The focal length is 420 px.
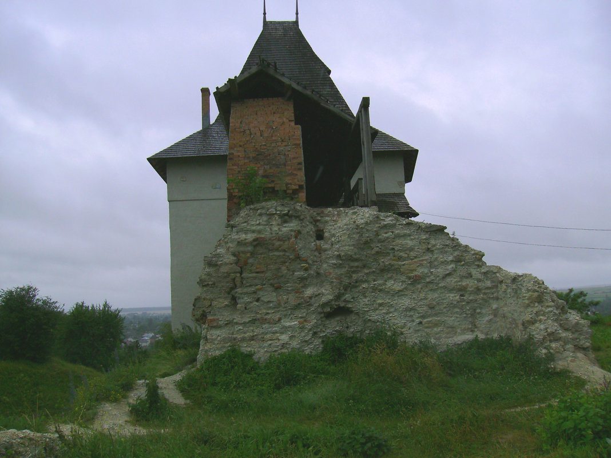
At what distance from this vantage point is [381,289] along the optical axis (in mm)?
7703

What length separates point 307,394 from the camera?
593 cm

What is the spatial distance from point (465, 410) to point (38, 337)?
44.2 ft

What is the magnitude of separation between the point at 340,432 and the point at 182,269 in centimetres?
1262

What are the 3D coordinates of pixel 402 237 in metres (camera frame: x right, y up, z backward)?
(1.81, -0.15, -7.91)

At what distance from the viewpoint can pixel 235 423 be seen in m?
5.15

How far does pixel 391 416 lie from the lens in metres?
5.43

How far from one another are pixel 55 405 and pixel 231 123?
7.98 meters

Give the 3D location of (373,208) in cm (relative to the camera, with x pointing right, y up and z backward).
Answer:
(135, 40, -838)

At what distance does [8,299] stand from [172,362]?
693cm

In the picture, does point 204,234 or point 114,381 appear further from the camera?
point 204,234

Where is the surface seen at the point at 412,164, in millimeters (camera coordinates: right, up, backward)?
(4662, 2800, -18531)

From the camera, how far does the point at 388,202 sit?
660 inches

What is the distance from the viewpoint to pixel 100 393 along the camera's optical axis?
21.1 feet

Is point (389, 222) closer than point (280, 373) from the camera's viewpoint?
No

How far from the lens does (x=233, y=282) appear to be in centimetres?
763

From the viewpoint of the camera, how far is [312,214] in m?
8.30

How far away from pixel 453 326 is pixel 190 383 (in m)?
4.55

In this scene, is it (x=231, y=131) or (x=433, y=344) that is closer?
(x=433, y=344)

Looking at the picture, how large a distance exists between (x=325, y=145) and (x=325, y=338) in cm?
679

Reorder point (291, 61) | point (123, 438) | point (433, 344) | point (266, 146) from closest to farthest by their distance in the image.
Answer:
point (123, 438)
point (433, 344)
point (266, 146)
point (291, 61)

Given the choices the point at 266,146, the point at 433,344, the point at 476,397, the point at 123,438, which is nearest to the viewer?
the point at 123,438

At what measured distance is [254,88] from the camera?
10.1 m
